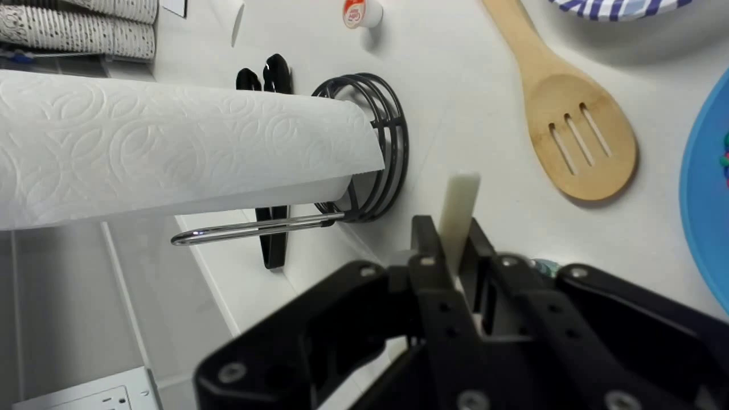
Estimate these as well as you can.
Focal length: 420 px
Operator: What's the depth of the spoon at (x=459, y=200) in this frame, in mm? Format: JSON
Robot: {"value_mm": 146}
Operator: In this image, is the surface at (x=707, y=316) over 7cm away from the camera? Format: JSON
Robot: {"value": true}
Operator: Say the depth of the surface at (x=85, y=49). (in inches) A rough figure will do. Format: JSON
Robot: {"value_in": 44}
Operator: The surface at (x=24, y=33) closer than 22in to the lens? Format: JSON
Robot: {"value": false}
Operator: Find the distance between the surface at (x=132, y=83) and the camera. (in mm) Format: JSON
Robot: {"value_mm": 301}
